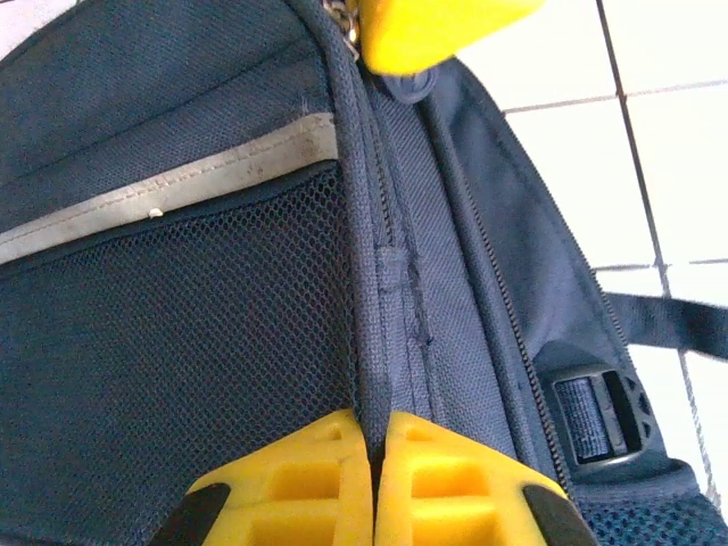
depth of pixel (231, 44)
106 millimeters

i need the depth for pixel (561, 67)
260 millimeters

how far between pixel (231, 44) and pixel (561, 67)
223 millimeters

Can you tell how far pixel (238, 513) is from the camera?
58 millimeters

What's the camera depth reading for pixel (132, 94)?
120 millimeters

Could you estimate how far pixel (640, 126) is from the camera?
239 millimeters

From where this photo was taken, how far away is pixel (145, 315)?
123 millimeters

What depth does the camera see pixel (329, 133) at?
95 millimeters

